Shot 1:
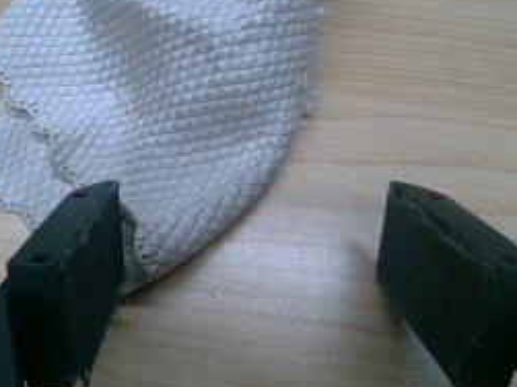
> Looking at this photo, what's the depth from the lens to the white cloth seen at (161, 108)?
11.5 cm
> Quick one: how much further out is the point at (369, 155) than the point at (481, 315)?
6.1 cm
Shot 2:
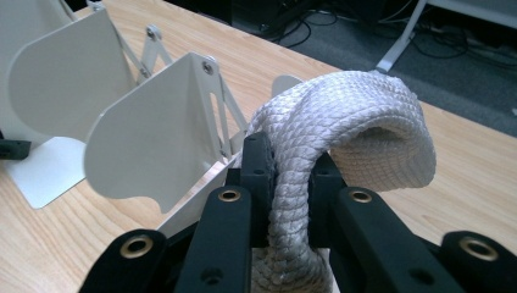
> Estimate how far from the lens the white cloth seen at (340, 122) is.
8.4 cm
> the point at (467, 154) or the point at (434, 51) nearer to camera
the point at (467, 154)
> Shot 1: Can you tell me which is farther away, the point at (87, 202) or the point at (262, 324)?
the point at (262, 324)
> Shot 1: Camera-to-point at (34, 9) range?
12.7 cm
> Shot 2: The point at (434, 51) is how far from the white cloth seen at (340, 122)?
182.9 cm
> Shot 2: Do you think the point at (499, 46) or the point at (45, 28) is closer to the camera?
the point at (45, 28)
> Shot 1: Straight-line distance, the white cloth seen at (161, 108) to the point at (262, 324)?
5.9 cm
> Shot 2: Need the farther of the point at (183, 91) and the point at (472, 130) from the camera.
the point at (472, 130)
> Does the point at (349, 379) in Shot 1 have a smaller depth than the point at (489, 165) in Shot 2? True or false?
true
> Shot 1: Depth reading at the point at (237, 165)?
11.4 cm
